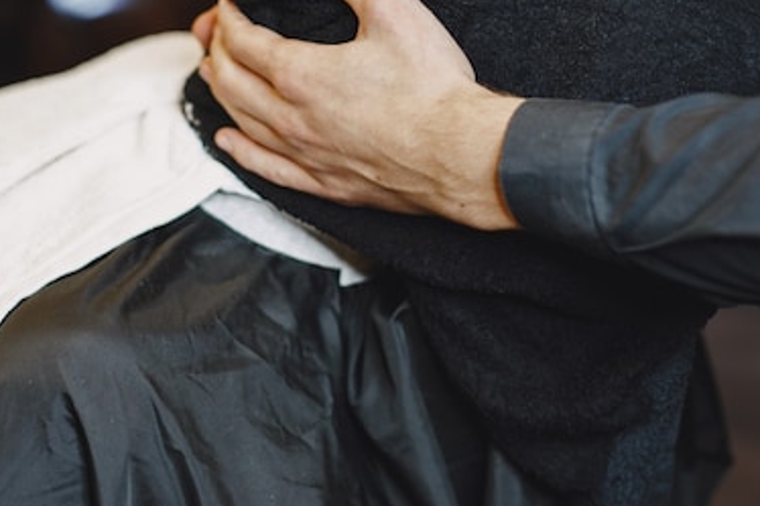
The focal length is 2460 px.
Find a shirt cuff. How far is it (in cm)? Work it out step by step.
Position in the image: (553, 169)
Endpoints: (549, 100), (559, 238)
Span in pixels = √((559 - 549)² + (238 - 100)²) = 138 px
Physical span ≈ 7.5 cm
Depth = focal length · physical span / span in pixels = 2460 · 7.5 / 138 = 133.7 cm
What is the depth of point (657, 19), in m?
1.41
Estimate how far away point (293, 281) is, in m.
1.52
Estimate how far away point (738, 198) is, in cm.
128.2
